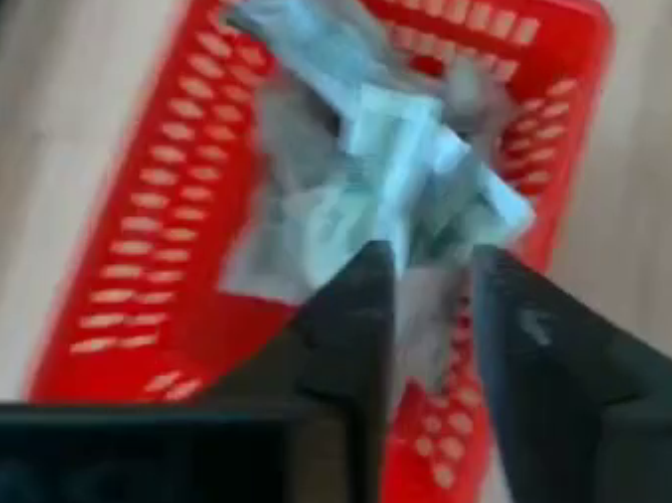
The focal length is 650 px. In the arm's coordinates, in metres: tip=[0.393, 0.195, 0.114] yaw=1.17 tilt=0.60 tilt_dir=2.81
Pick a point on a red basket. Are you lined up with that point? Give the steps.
Red basket: pixel (150, 336)
Where the gripper would land if lowered straight down: (429, 304)
Error right in the image ≈ -0.088 m
Error up in the image ≈ -0.011 m
Image right, in the arm's axes = (cos(yaw), sin(yaw)) = (cos(1.17), sin(1.17)) = (0.390, 0.921)
Image up, in the arm's axes = (-sin(yaw), cos(yaw)) = (-0.921, 0.390)
Move = error right × image right + error up × image up = -0.088 × (0.390, 0.921) + (-0.011) × (-0.921, 0.390) = (-0.024, -0.085) m
Goal = tip + move = (0.393, 0.195) + (-0.024, -0.085) = (0.369, 0.110) m
Distance to move = √((-0.024)² + (-0.085)²) = 0.088 m
Lined up (within 0.02 m)? 0.088 ≥ 0.02, so no
